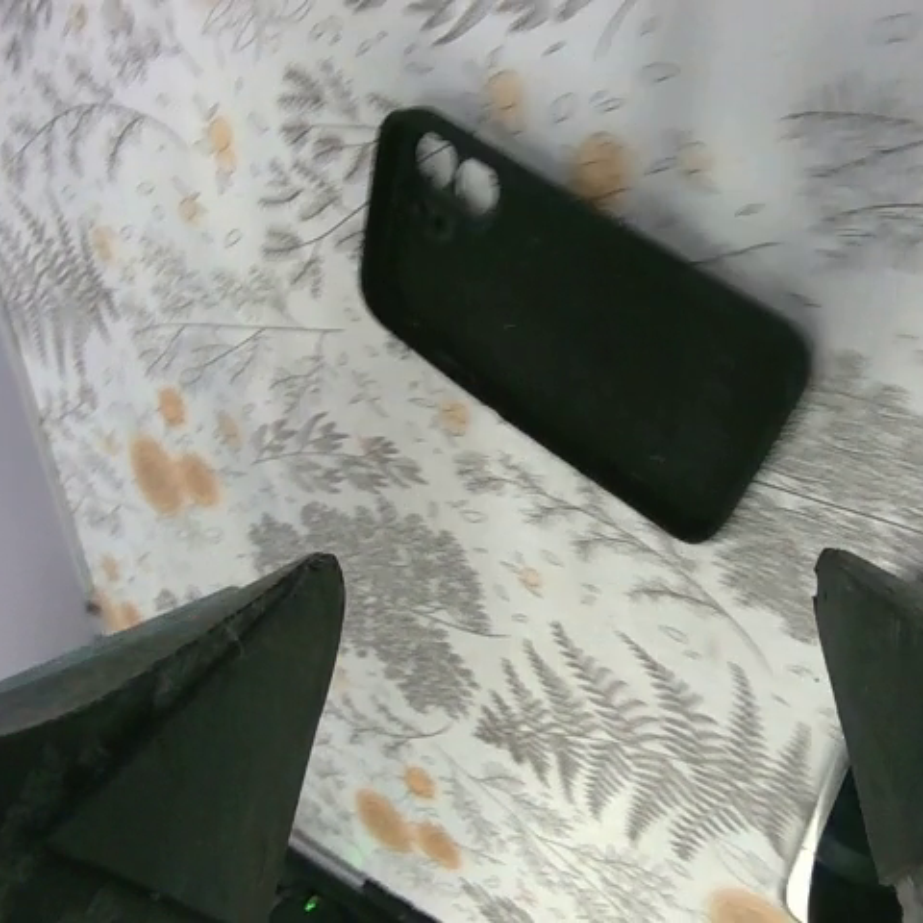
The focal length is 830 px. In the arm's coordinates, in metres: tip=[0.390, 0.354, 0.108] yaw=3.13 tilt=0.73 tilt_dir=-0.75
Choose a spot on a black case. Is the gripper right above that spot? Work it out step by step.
Black case: at (622, 354)
Going straight down, the gripper lands at: (783, 417)
Offset right in the picture ≈ -0.050 m
Offset up in the picture ≈ 0.010 m
Picture right, in the arm's axes = (cos(yaw), sin(yaw)) = (cos(3.13), sin(3.13)) = (-1.000, 0.012)
Picture up, in the arm's axes = (-sin(yaw), cos(yaw)) = (-0.012, -1.000)
Move = offset right × picture right + offset up × picture up = -0.050 × (-1.000, 0.012) + 0.010 × (-0.012, -1.000) = (0.050, -0.011) m
Goal = tip + move = (0.390, 0.354) + (0.050, -0.011) = (0.440, 0.343) m
Distance to move = √(0.050² + (-0.011)²) = 0.051 m
Lined up (within 0.02 m)? 0.051 ≥ 0.02, so no
